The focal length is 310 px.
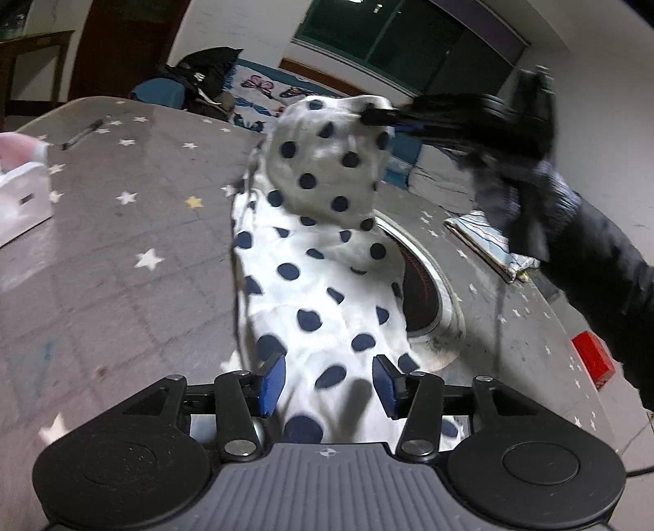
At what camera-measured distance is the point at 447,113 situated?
0.21 meters

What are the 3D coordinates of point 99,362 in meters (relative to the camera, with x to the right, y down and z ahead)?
(-0.136, 0.044, 0.139)

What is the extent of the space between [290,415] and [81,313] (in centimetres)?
15.1

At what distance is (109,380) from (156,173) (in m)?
0.26

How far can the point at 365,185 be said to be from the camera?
301 millimetres

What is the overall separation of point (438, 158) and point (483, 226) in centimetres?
161.0

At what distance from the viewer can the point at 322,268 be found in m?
0.27

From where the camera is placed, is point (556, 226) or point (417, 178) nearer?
point (556, 226)

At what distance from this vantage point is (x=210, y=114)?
1.23m

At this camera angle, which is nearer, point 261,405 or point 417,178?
point 261,405

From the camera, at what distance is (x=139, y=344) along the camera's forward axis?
162 millimetres

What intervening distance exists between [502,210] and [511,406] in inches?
8.28

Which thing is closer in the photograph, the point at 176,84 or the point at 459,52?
the point at 176,84

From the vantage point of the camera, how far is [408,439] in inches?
2.51

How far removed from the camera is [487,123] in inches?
7.87

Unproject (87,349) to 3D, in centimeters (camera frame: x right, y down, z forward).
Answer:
(-14.7, 3.7, 13.9)

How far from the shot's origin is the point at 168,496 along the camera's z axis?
0.132 feet

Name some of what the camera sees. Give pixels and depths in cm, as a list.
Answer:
- tabletop (123,253): 20.1 cm
- dotted cloth (323,262): 27.7 cm
